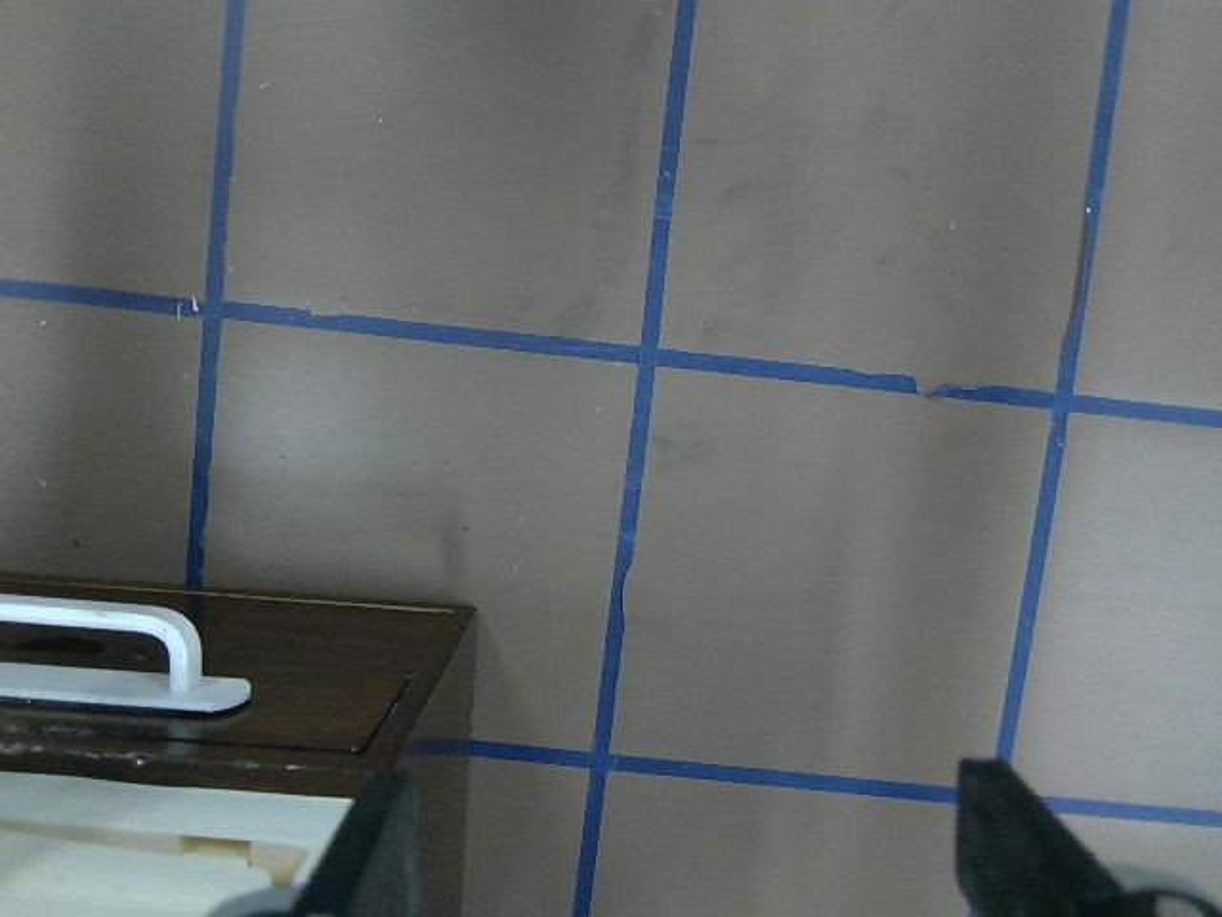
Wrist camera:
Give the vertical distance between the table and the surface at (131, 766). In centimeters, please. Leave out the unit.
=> 20.9
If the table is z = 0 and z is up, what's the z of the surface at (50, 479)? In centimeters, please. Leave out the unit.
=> 0.0
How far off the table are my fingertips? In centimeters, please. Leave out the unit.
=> 35.0
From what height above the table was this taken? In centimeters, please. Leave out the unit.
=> 50.3
